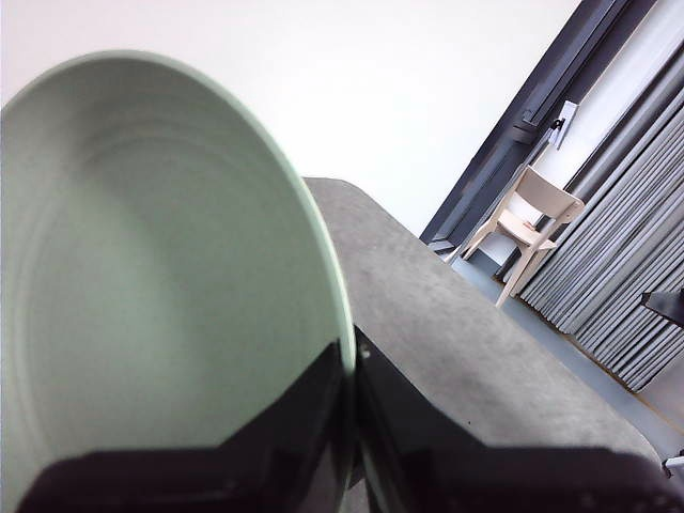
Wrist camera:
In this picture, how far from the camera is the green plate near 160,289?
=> The green plate near 160,289 sits about 0.176 m away.
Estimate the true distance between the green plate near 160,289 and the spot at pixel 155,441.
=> I get 0.054 m.
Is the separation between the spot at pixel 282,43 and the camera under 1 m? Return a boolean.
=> true
